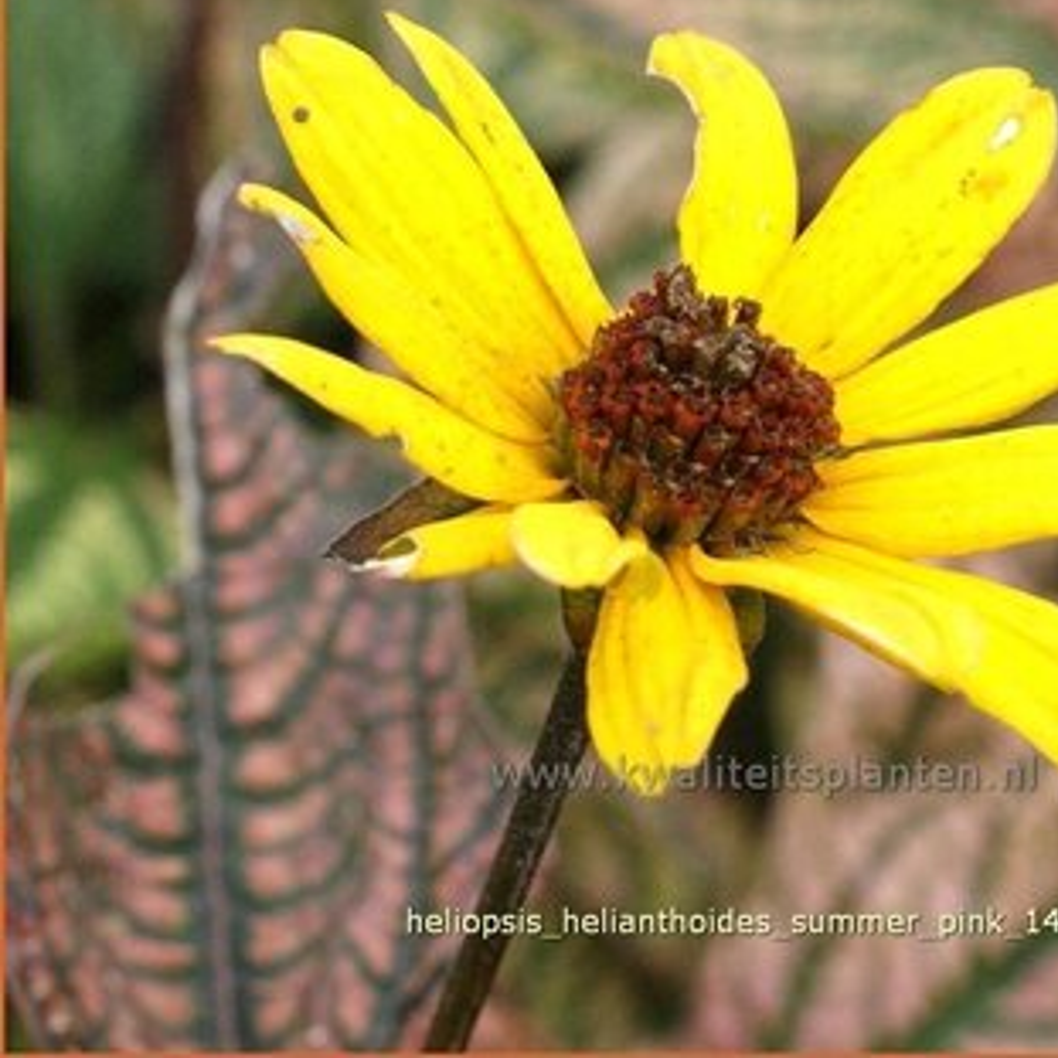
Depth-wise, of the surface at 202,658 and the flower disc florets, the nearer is the flower disc florets.
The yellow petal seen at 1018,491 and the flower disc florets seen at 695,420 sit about 2 cm from each other.
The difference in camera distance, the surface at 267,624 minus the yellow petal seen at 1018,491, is 6 cm.
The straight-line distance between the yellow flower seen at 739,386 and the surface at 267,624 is 6 cm.
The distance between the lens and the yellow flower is 25 cm.
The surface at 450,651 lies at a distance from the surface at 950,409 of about 6 cm.
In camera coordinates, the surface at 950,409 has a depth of 25 cm.
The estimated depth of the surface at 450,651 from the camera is 29 cm.
